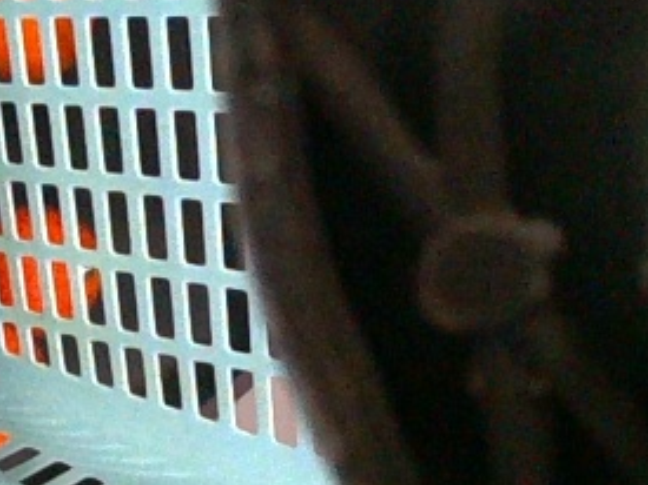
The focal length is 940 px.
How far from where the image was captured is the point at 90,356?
335mm

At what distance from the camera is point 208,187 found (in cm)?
28.5

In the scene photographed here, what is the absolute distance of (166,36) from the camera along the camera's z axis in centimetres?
28.1

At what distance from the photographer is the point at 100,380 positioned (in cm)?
33.7

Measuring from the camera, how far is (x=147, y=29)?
0.286 m

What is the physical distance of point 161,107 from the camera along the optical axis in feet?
0.944

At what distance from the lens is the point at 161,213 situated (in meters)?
0.302
